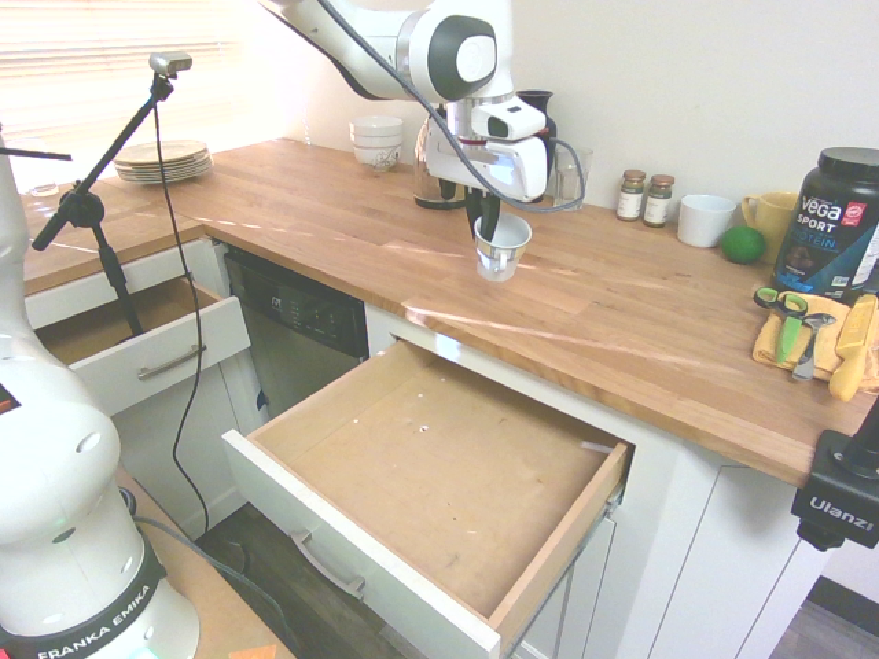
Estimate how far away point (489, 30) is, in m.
0.59
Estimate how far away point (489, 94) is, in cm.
66.0
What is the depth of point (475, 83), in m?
0.60
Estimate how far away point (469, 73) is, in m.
0.59
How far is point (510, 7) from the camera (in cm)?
63.3
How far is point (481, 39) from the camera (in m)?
0.58
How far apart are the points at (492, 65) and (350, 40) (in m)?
0.16
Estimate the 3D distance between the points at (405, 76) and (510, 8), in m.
0.16
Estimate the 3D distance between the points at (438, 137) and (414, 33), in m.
0.20
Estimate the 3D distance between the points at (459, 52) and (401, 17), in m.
0.09
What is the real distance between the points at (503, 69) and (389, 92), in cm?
14.5
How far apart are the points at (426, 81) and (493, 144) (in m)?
0.14
